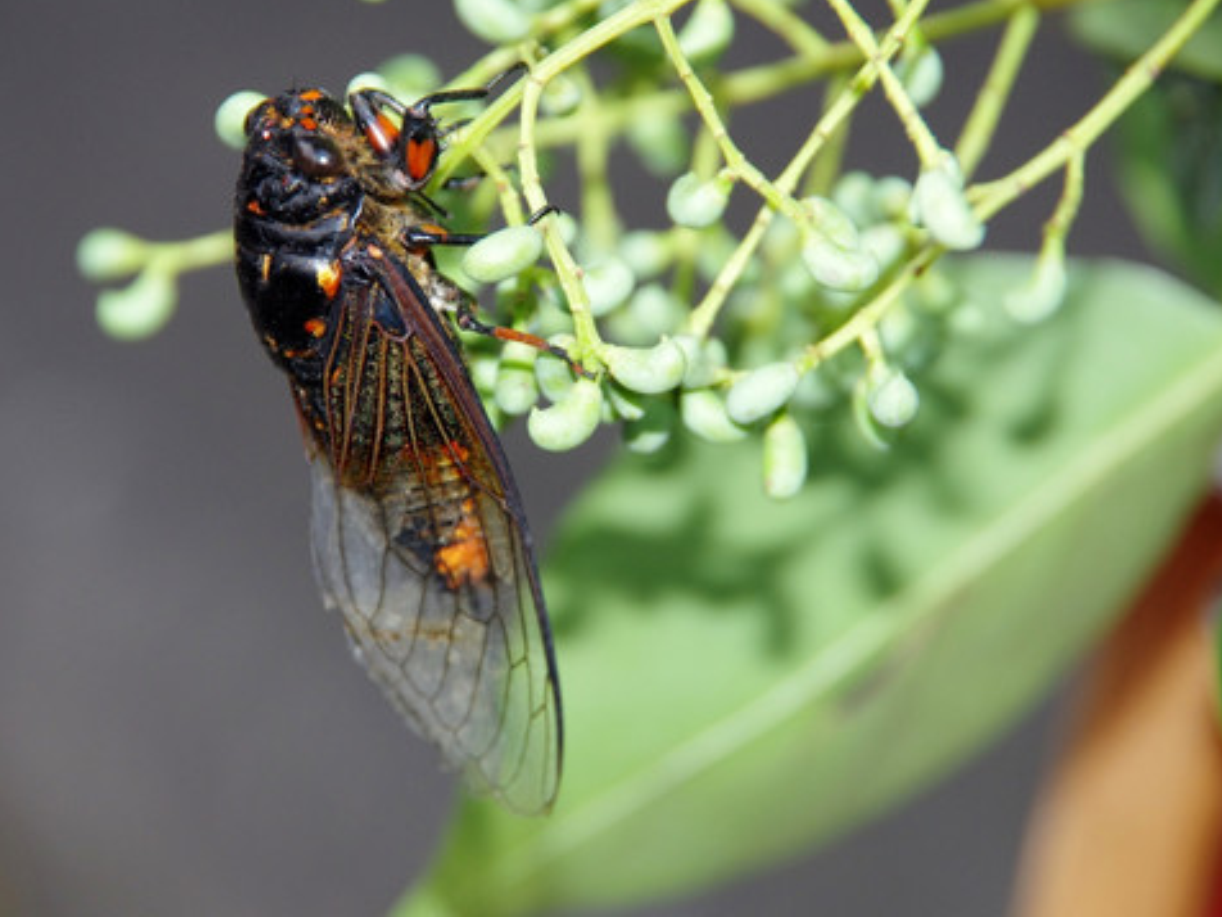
How far does the camera sit from the green stem at (997,88)?
A. 21 cm
B. 12 cm
B
At what distance from the camera does the insect appear?
A. 10 cm
B. 14 cm
C. 29 cm
D. 20 cm
B
From this vantage point, how far off is the pale green seed pod at (946,206)?
A. 15 cm
B. 5 cm
C. 11 cm
D. 7 cm
C
For the surface at (1202,771) and the surface at (735,751), whose distance to the camera is larger?
A. the surface at (735,751)
B. the surface at (1202,771)
B
How far does the camera sit from the surface at (825,499)?
A. 27 cm
B. 51 cm
C. 15 cm
C
Any idea how far the pale green seed pod at (946,206) is from the surface at (345,353)?
A. 3 cm
B. 4 cm
B
